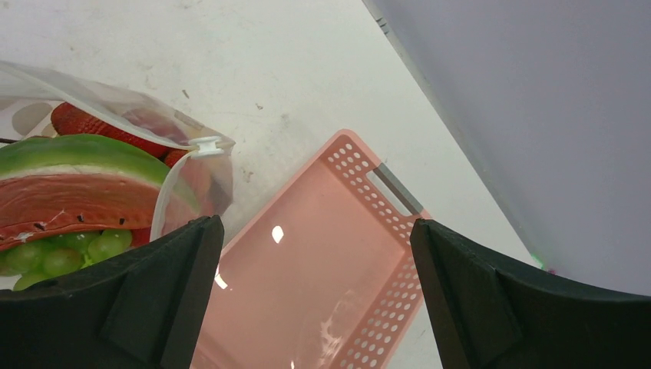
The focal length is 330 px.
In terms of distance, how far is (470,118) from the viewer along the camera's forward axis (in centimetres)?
59.4

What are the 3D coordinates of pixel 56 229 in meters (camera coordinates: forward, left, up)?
(0.210, 0.170, -0.029)

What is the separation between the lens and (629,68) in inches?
15.65

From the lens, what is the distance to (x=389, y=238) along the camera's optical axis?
1.583 feet

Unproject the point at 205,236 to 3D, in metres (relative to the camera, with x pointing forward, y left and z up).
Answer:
(0.131, 0.046, -0.021)

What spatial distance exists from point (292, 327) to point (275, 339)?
0.023m

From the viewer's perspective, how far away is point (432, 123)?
1.896 ft

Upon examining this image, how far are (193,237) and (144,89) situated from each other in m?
0.342

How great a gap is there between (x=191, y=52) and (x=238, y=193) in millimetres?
191

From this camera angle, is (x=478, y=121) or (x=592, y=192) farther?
(x=478, y=121)

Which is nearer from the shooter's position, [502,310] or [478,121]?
[502,310]

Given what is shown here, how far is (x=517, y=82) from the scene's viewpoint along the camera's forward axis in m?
0.502

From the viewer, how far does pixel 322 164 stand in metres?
0.464

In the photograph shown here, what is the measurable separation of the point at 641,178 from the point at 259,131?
52.0 centimetres

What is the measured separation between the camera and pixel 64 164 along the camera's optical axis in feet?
0.695

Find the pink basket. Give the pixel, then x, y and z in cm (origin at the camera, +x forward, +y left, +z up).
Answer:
[361, 157], at (41.1, -4.7, 3.2)

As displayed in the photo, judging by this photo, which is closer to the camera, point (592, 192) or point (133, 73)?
point (133, 73)

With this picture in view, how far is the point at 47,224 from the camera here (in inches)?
8.20
